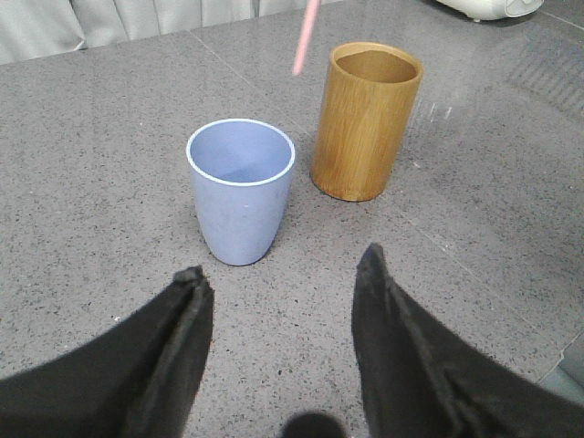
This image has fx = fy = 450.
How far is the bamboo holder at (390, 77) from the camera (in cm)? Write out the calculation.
Physical size ≈ 14.9 cm
Opposite edges: (353, 200), (379, 43)
Size in pixels = √((379 − 353)² + (200 − 43)²) = 159 px
Distance = focal length × physical size ÷ size in pixels = 450 × 14.9 ÷ 159 = 42.2 cm
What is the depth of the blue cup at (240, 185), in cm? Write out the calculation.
Physical size ≈ 11.8 cm
Opposite edges: (240, 119), (240, 265)
Size in pixels = 265 − 119 = 146 px
Distance = focal length × physical size ÷ size in pixels = 450 × 11.8 ÷ 146 = 36.4 cm
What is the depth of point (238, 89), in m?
0.587
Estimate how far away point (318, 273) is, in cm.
38.0
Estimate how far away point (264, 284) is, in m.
0.367
